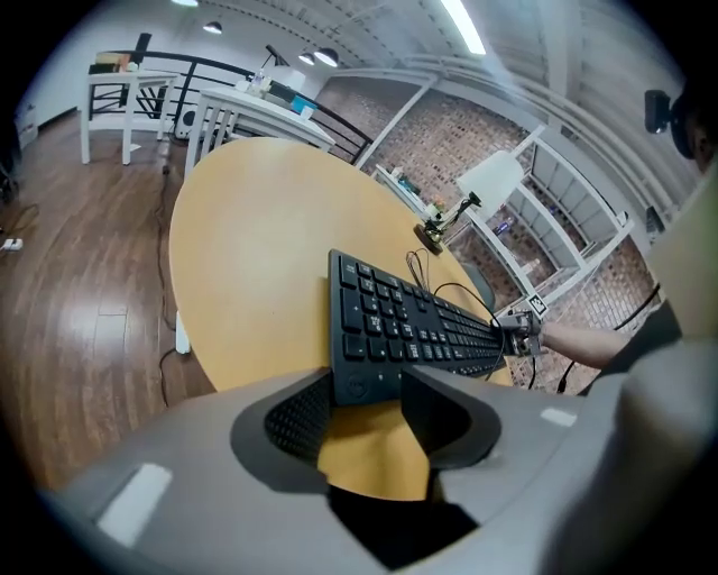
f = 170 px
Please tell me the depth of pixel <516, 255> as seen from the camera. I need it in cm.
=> Approximately 139.7 centimetres.
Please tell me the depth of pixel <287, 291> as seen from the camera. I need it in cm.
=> Approximately 13.2 centimetres.
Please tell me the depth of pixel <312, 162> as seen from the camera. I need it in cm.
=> Approximately 38.0 centimetres.
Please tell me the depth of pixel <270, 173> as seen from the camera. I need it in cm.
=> Approximately 22.3 centimetres.
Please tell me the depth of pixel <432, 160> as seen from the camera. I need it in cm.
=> Approximately 195.1 centimetres.
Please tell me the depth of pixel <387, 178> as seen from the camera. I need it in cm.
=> Approximately 153.5 centimetres.
